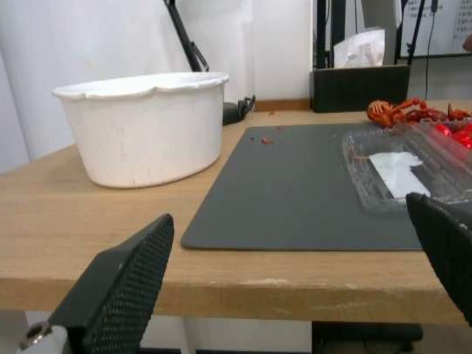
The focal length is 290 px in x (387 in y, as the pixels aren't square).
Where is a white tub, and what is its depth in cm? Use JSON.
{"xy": [146, 129], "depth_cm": 32.2}
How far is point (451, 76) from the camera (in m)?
2.742
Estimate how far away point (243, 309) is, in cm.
19.7
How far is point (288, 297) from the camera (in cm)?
19.1
